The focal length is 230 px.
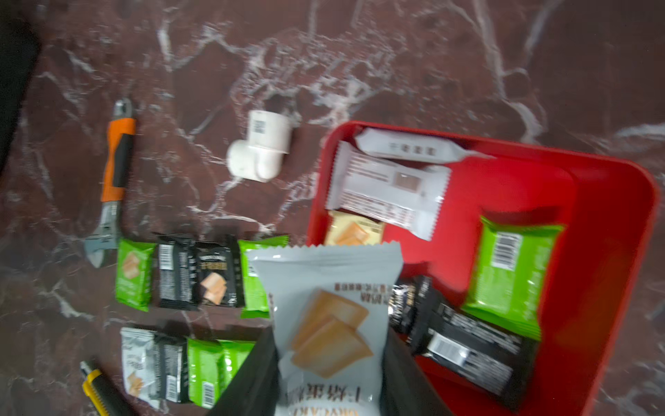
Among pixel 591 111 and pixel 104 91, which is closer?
pixel 591 111

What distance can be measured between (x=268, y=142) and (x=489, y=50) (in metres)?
0.191

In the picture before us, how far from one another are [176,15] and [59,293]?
15.73 inches

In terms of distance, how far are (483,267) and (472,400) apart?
4.10 inches

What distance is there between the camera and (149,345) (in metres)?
0.288

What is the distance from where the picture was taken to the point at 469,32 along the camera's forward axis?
0.187 meters

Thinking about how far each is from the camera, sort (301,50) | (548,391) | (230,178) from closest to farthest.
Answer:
(548,391) < (301,50) < (230,178)

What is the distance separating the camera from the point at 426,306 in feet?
0.633

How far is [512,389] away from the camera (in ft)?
0.588

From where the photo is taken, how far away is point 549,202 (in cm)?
17.8

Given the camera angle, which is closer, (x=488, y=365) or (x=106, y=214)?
(x=488, y=365)

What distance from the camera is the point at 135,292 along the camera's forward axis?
0.282 meters

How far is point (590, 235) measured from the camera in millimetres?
152

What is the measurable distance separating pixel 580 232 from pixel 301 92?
0.793ft

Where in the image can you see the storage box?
(612,173)

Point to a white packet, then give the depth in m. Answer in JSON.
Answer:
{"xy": [323, 288], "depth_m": 0.078}

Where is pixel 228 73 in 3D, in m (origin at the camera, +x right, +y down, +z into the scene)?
(-0.104, -0.129, 0.246)

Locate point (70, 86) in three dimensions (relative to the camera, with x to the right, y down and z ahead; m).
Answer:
(-0.338, -0.145, 0.308)

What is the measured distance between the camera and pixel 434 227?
0.201 meters
